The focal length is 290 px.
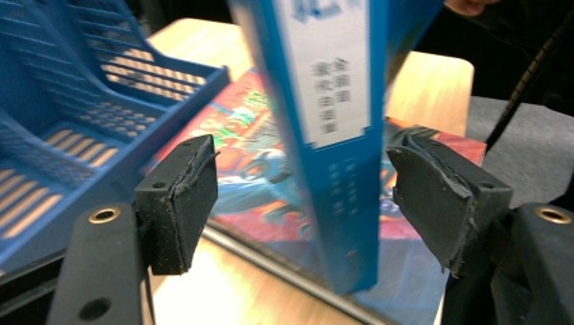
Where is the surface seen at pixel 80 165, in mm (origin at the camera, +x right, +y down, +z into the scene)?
(-172, 2, 243)

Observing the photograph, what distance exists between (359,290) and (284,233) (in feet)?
0.201

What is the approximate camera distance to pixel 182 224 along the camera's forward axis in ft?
0.257

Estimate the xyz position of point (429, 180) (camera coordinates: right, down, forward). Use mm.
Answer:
(42, 5, 87)

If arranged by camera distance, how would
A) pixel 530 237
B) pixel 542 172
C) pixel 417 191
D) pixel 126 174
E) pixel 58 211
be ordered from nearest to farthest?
pixel 530 237 < pixel 417 191 < pixel 58 211 < pixel 126 174 < pixel 542 172

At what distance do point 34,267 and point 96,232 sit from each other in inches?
0.56

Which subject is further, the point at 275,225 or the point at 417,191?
the point at 275,225

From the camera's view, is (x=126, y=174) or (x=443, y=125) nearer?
(x=126, y=174)

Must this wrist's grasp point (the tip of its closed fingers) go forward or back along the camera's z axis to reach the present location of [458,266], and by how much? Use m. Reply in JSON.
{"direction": "back", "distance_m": 0.028}

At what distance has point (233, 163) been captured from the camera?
0.253 m

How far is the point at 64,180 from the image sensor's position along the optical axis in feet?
1.041

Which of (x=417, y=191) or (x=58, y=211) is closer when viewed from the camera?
(x=417, y=191)

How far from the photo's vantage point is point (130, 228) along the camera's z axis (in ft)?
0.217

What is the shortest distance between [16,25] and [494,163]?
1392mm

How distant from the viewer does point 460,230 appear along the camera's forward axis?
76 mm

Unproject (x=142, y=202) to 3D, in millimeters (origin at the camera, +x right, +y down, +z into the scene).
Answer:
(-37, 10, 75)

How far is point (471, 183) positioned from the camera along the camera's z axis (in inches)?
2.94

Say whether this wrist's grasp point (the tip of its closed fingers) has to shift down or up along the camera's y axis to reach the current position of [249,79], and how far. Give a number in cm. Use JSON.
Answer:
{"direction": "up", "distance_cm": 9.0}

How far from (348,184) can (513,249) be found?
6.0 cm

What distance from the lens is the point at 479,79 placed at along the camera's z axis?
113.0cm

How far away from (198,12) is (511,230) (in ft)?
5.498

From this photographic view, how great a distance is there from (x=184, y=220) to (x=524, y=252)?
8.1 cm

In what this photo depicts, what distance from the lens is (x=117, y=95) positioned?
0.302 metres

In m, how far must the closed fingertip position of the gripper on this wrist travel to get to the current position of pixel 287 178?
0.132

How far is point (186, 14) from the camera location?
1.472m

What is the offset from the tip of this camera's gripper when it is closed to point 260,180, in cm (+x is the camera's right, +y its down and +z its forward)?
(-2.6, 1.9, 13.1)

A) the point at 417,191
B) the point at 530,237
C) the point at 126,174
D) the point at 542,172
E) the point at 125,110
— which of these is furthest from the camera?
the point at 542,172
